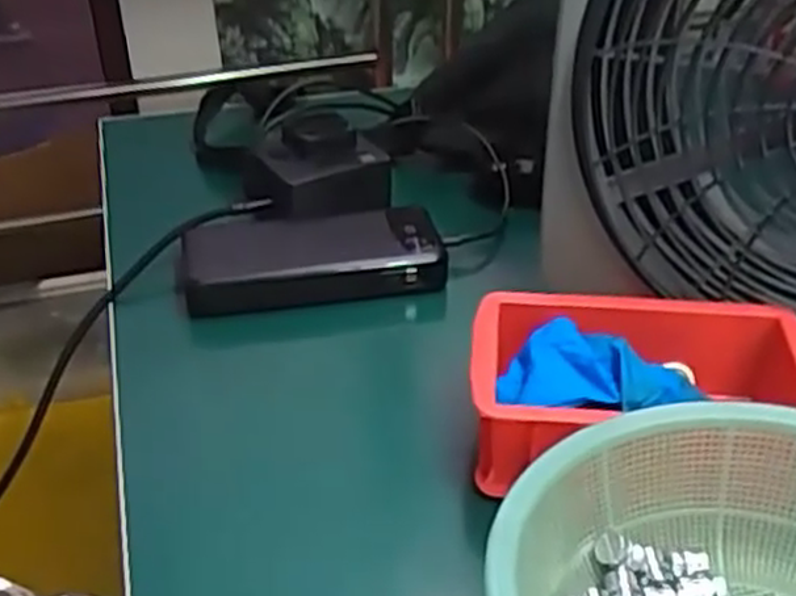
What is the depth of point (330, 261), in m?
0.560
